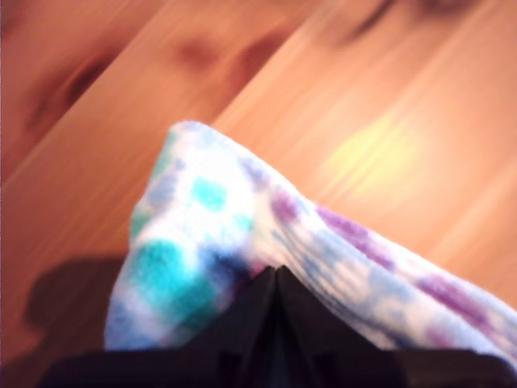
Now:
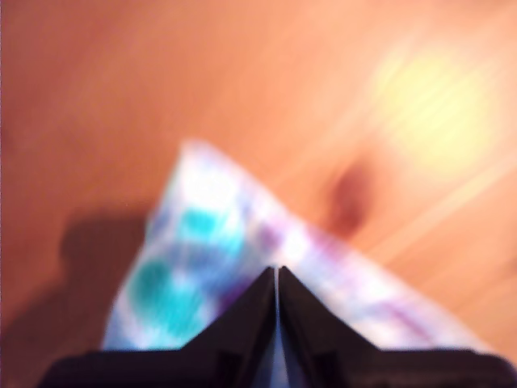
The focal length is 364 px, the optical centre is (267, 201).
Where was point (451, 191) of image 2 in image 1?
hidden
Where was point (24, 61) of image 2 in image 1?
out of view
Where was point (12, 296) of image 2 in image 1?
out of view
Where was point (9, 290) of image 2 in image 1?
out of view
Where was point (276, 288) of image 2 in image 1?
on the gripper
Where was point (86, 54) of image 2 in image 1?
out of view
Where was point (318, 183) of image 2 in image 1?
hidden
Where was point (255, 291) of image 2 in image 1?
on the gripper
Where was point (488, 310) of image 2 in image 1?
out of view
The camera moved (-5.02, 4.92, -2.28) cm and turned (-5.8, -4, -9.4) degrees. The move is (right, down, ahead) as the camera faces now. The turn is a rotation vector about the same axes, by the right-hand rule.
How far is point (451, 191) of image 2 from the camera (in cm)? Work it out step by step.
In image 1: hidden, so can't triangulate
Depth by eye ~ 16.1 cm
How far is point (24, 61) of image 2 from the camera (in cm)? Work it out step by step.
In image 1: out of view, so can't triangulate
Depth by eye ~ 18.0 cm
